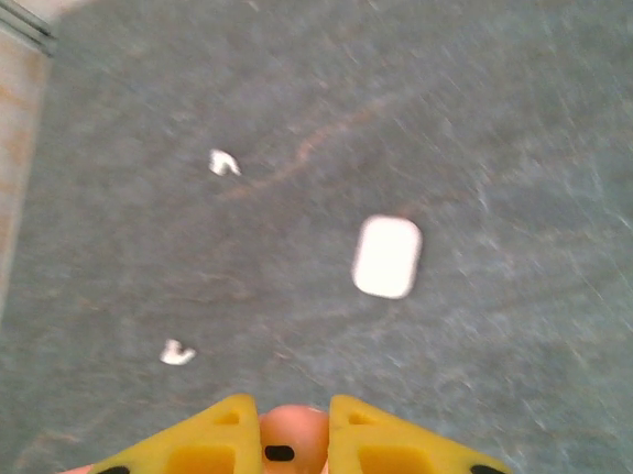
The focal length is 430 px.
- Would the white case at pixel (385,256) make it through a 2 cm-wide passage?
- No.
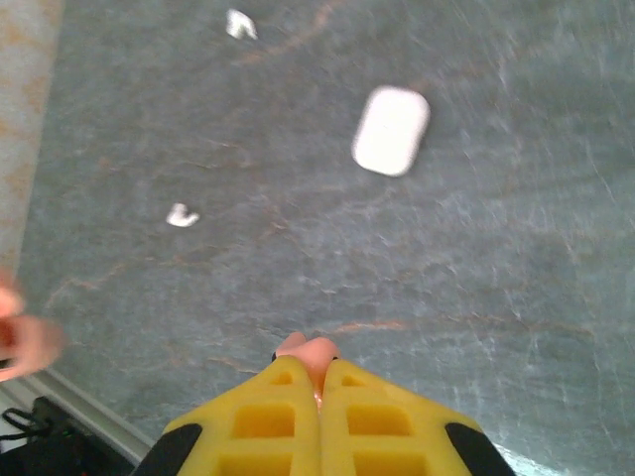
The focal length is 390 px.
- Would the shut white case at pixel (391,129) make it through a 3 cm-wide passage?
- No.
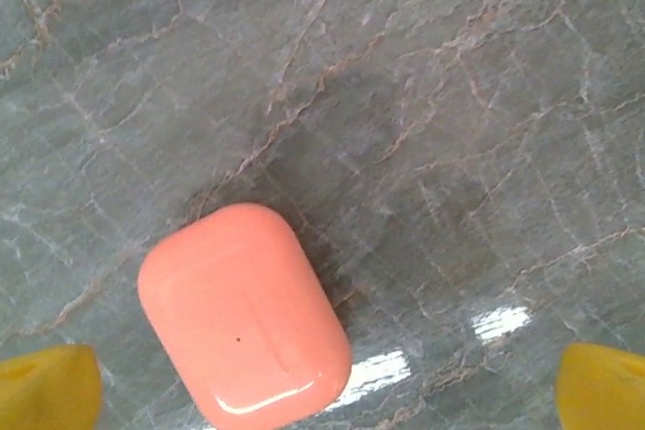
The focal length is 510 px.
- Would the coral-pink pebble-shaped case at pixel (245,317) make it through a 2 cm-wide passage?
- No.
